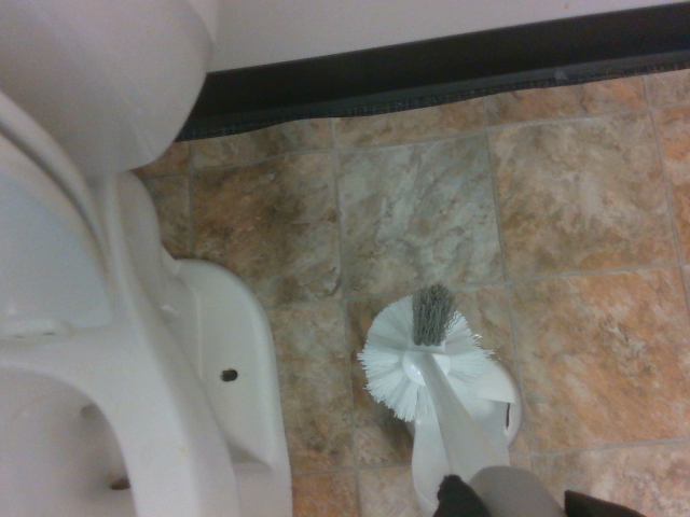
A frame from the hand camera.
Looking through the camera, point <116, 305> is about 43 cm away.
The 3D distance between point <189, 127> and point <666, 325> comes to 63 cm.
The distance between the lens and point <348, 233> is 81 cm.
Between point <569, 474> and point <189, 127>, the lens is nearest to point <569, 474>.
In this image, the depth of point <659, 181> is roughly 77 cm.
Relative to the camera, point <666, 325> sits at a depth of 73 cm.
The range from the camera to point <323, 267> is 80 cm.
